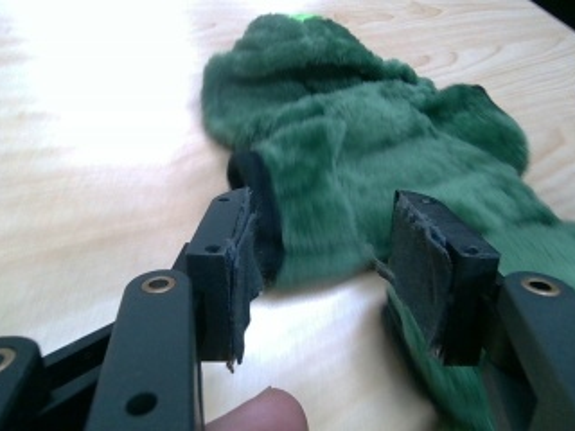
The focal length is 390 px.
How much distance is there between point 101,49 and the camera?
0.690 feet

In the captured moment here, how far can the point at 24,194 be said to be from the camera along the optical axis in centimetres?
14.7

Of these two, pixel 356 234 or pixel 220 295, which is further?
pixel 356 234

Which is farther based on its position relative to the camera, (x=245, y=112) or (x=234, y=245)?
(x=245, y=112)

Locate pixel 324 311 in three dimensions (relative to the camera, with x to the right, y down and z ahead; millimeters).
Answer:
(14, 37, 151)

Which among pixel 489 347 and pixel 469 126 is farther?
pixel 469 126

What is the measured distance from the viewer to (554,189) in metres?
0.244

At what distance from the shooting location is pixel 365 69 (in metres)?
0.207

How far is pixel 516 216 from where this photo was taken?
0.164 metres

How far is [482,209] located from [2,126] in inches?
8.08

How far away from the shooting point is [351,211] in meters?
0.152

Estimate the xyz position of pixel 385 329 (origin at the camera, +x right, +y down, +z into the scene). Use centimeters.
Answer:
(3.9, 4.5, 15.4)

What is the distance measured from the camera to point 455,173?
0.177 metres

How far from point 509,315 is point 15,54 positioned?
0.234 meters

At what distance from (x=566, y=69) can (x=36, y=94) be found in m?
0.443

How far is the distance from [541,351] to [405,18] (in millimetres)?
356

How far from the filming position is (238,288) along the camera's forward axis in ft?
0.267
